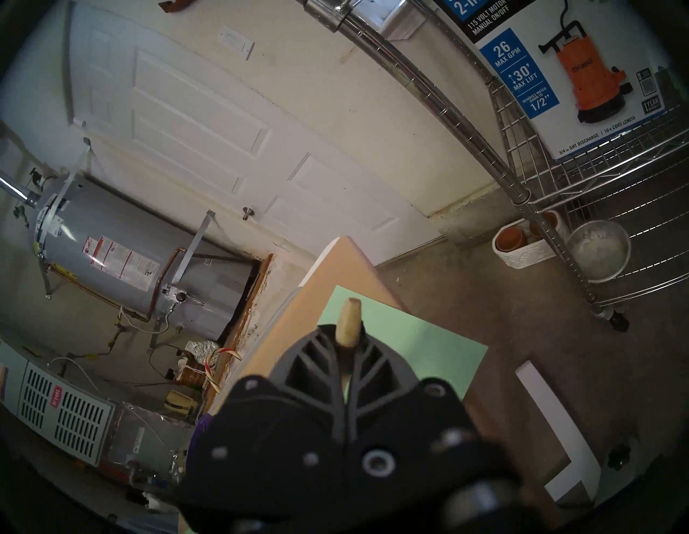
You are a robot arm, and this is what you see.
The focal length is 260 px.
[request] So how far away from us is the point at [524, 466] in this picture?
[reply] 58.1 cm.
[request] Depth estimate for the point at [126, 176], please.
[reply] 144.6 cm.
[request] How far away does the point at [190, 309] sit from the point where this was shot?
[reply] 152.1 cm.
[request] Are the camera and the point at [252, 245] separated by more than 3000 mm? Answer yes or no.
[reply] No.
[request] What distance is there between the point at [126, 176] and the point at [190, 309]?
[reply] 93.5 cm.
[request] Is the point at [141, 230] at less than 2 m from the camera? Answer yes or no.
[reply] Yes.
